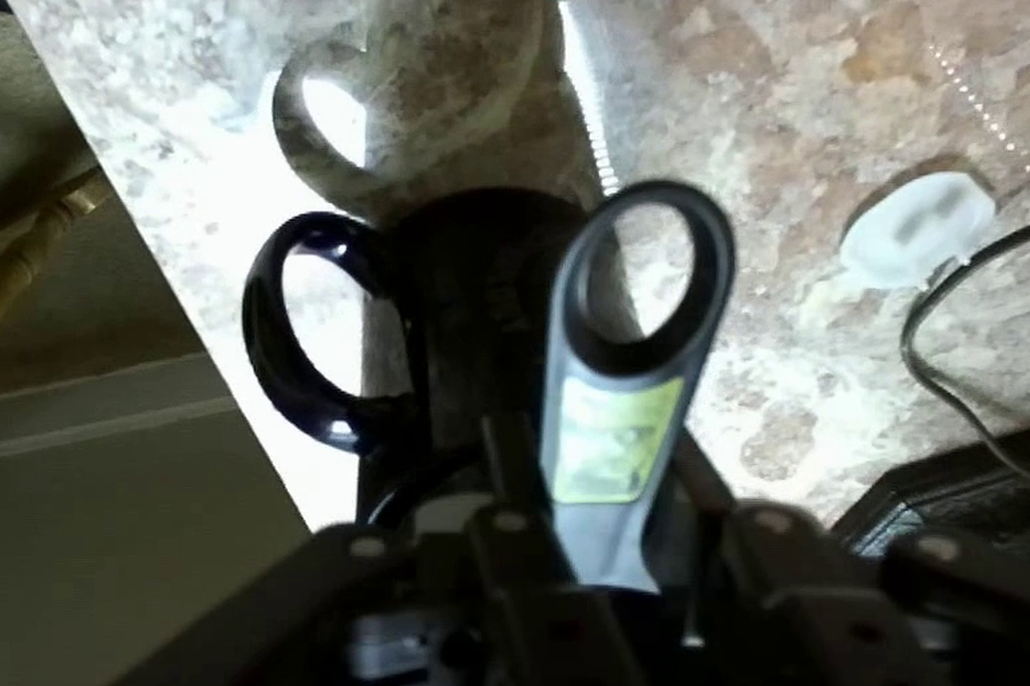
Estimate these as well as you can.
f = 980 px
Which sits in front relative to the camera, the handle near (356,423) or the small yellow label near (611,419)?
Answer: The small yellow label.
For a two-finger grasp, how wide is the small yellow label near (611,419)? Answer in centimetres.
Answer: 1.5 cm.
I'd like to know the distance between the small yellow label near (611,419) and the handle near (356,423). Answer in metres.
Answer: 0.092 m.
